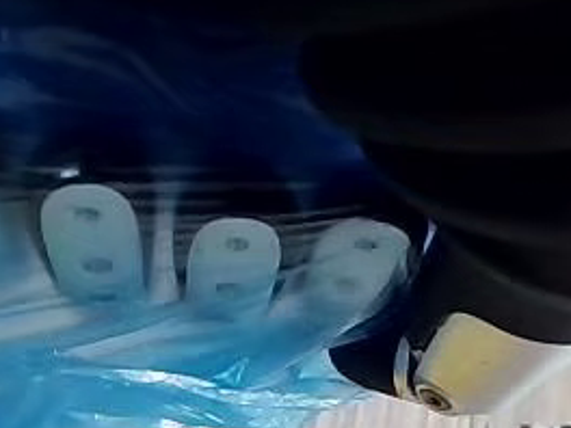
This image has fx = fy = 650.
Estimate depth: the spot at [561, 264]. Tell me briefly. About 6.6 cm.
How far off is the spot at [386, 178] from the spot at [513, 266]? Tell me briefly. Around 1.7 cm.
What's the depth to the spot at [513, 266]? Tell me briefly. Approximately 7.0 cm.
